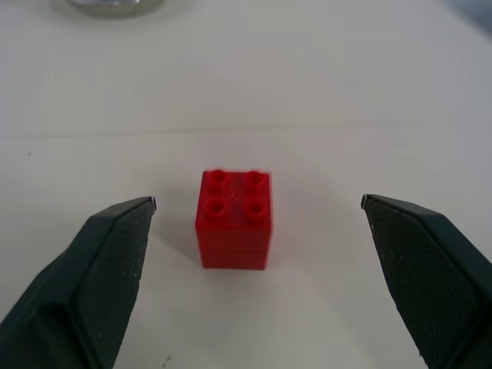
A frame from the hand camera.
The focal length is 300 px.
[request] length the small red studded plastic cube at pixel [234, 219] please
(Unit: inches) Roughly is fine.
[reply] 2
[request] Would the small red studded plastic cube at pixel [234, 219] make it through a 2.6 inches-wide passage? Write 1 for yes and 0 for no.
[reply] 1
